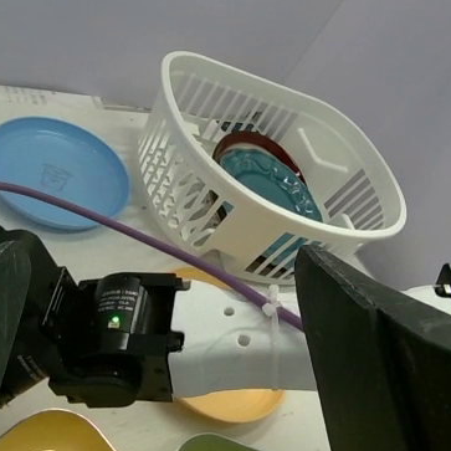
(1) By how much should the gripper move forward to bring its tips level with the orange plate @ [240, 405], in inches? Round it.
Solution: 3 inches
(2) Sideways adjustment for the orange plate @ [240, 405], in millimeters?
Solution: Right by 75 millimeters
